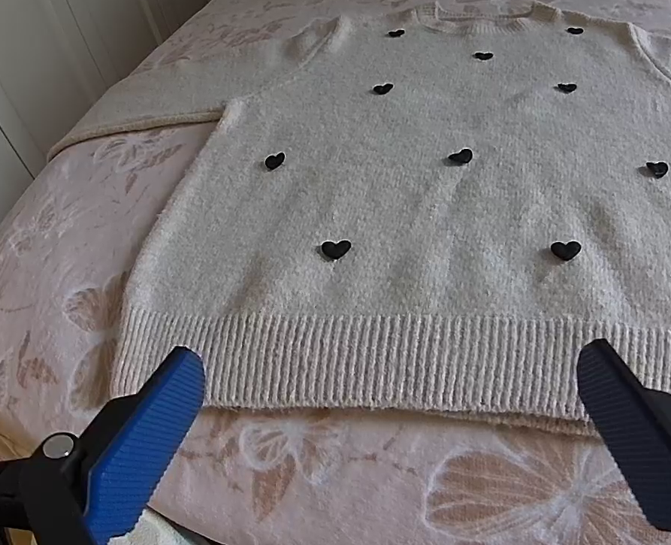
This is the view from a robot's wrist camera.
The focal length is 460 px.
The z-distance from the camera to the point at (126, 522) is 7.3 centimeters.
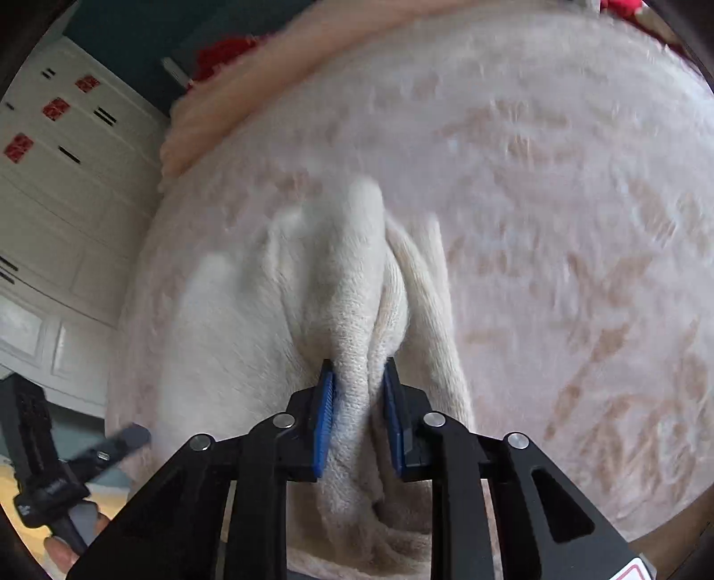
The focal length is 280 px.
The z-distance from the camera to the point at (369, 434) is 10.7 centimeters.
